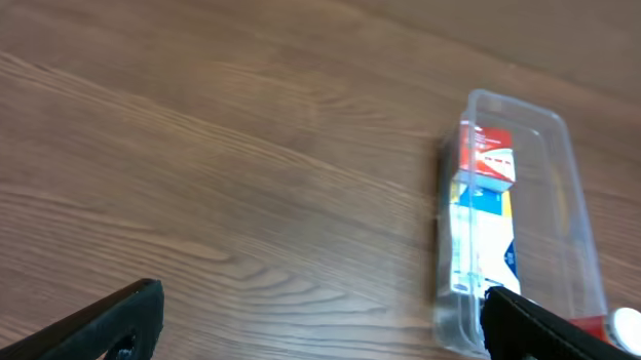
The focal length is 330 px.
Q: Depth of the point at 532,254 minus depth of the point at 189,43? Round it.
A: -9 cm
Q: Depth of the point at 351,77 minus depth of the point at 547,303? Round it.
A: 14 cm
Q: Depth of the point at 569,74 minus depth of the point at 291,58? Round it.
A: 11 cm
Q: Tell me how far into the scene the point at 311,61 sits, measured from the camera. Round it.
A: 55 cm
